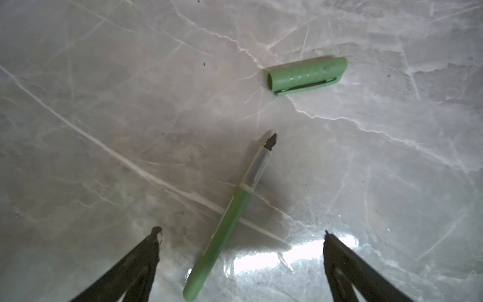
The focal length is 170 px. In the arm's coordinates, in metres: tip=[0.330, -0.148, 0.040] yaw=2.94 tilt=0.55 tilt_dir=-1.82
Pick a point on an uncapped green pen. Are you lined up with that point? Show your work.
Uncapped green pen: pixel (230, 217)
Spot straight below the gripper: (237, 227)
Gap right in the picture ~ -0.005 m
Gap up in the picture ~ 0.009 m
Picture right, in the arm's axes = (cos(yaw), sin(yaw)) = (cos(2.94), sin(2.94)) = (-0.980, 0.200)
Picture up, in the arm's axes = (-sin(yaw), cos(yaw)) = (-0.200, -0.980)
Move = gap right * picture right + gap up * picture up = -0.005 * (-0.980, 0.200) + 0.009 * (-0.200, -0.980) = (0.003, -0.010) m
New position = tip + move = (0.330, -0.148) + (0.003, -0.010) = (0.333, -0.158) m
Distance to move = sqrt(0.003**2 + (-0.010)**2) = 0.010 m
Lined up (within 0.02 m)? 0.010 < 0.02, so yes
